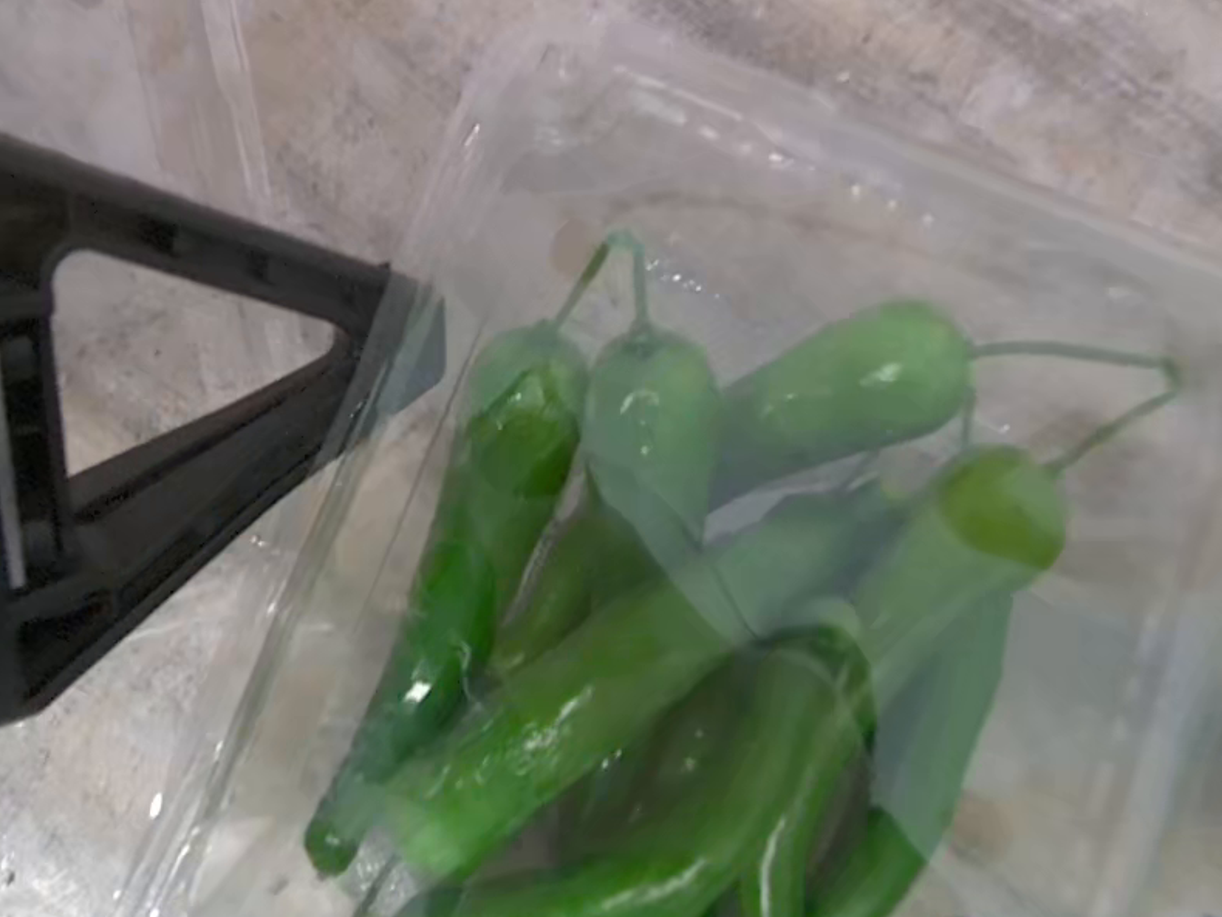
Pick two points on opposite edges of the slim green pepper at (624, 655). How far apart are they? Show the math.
Physical size ≈ 1.8 cm
Edge pixels: (593, 617), (668, 709)
Size in pixels = √((668 − 593)² + (709 − 617)²) = 119 px
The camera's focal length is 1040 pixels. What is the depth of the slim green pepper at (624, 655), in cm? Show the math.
Distance = focal length × physical size / size in pixels = 1040 × 1.8 / 119 = 15.7 cm
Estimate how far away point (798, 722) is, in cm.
16.1
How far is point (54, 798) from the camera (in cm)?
21.2
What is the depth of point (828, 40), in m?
0.23
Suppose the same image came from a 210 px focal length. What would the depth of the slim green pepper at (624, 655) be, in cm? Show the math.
Distance = focal length × physical size / size in pixels = 210 × 1.8 / 119 = 3.2 cm
